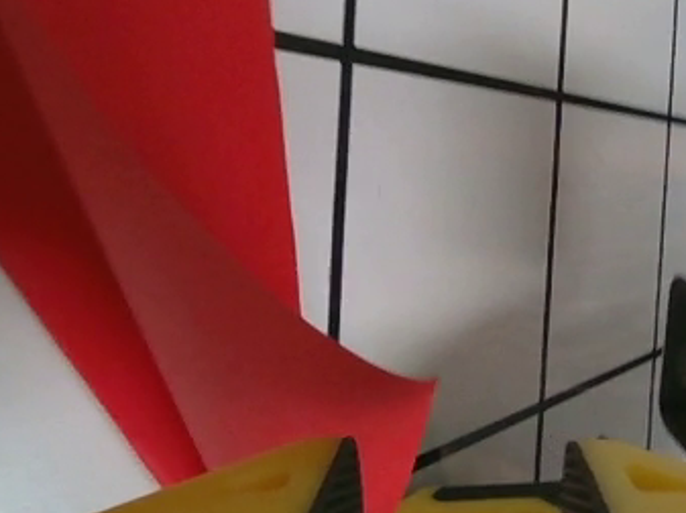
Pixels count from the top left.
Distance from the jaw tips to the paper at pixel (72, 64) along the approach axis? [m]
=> 0.051
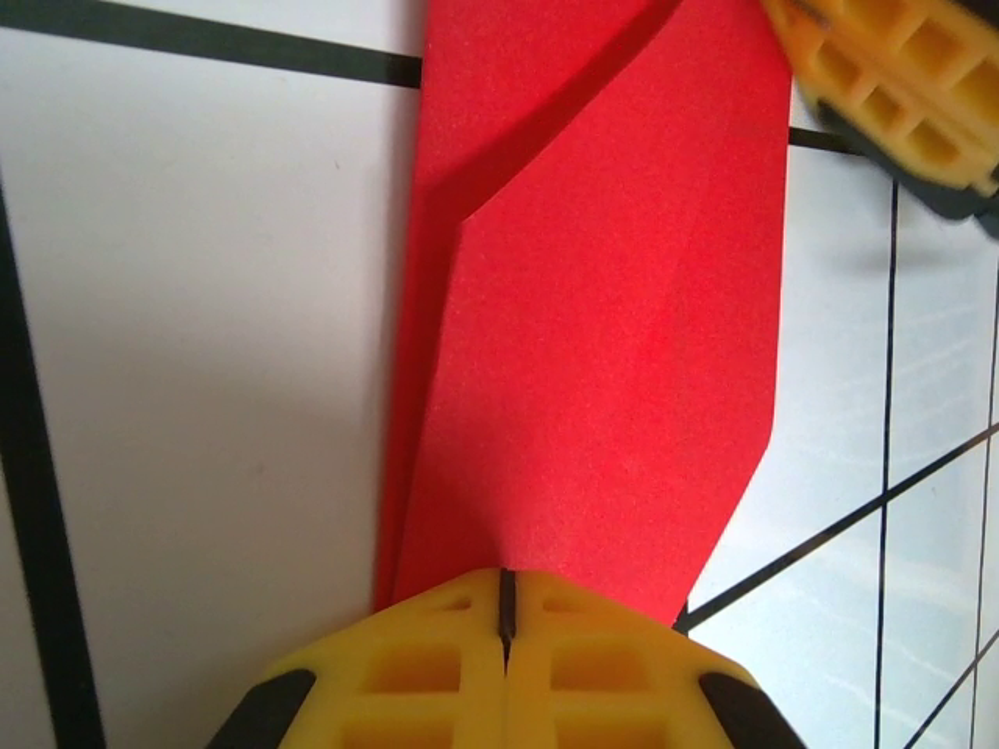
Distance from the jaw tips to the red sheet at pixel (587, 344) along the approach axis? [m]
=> 0.019
